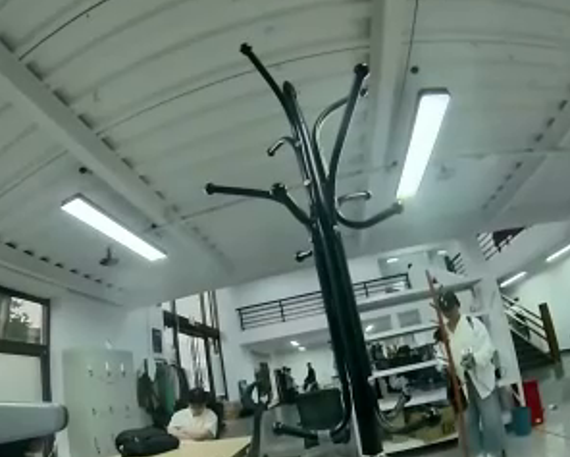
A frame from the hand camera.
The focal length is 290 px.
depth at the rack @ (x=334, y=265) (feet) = 1.4
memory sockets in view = N
